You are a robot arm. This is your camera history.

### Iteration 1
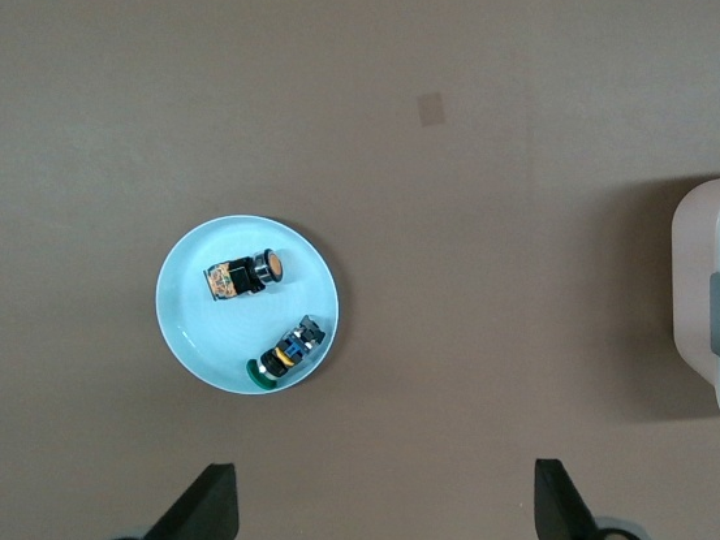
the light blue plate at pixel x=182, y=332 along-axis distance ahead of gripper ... 36 cm.

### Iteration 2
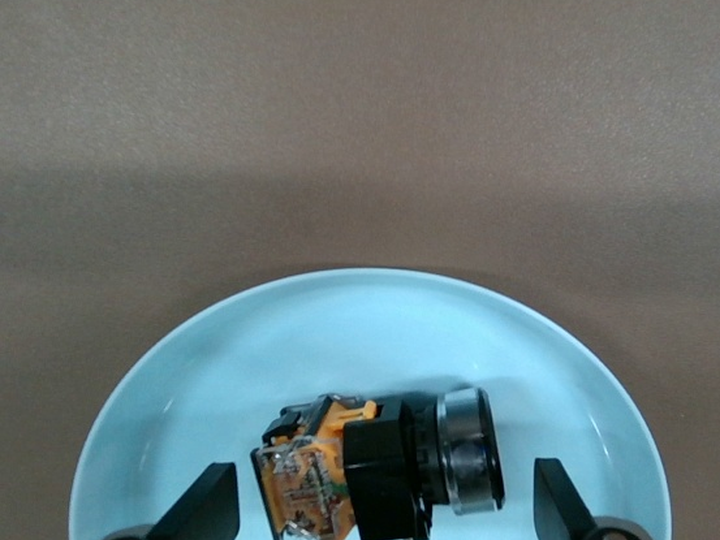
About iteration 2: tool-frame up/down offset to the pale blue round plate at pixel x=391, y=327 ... Up 5 cm.
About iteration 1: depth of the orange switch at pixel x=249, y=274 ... 49 cm.
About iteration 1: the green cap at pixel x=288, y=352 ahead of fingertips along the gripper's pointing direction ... 33 cm.
